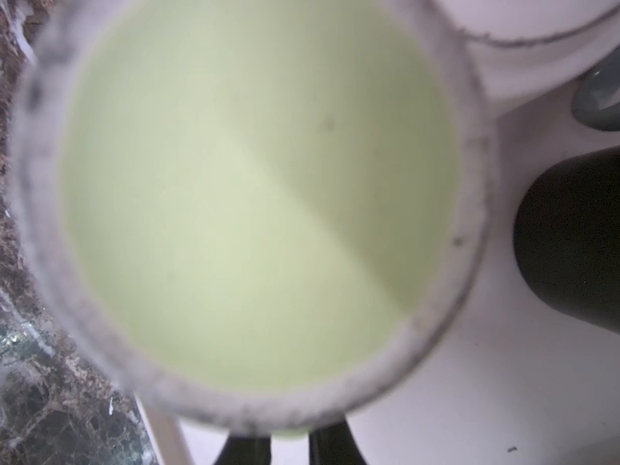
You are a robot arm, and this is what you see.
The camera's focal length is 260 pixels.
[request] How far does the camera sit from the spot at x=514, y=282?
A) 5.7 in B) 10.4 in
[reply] A)
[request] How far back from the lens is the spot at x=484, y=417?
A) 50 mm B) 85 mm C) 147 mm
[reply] C)
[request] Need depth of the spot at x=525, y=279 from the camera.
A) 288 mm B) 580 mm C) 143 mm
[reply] C)
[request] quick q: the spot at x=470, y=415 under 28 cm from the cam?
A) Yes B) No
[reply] A)
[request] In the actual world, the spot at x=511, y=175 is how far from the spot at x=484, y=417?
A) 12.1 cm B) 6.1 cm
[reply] A)
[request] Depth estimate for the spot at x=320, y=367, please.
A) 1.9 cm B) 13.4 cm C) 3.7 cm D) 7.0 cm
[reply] C)
